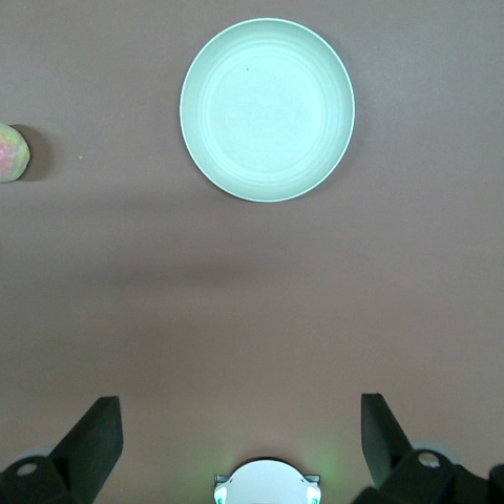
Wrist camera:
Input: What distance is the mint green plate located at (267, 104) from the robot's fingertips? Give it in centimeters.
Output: 44.4 cm.
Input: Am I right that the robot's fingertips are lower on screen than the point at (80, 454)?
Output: No.
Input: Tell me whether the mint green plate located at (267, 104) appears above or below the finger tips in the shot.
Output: Above.
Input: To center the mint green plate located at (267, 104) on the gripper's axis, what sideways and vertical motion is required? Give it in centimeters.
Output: Right: 1.3 cm / up: 21.0 cm.
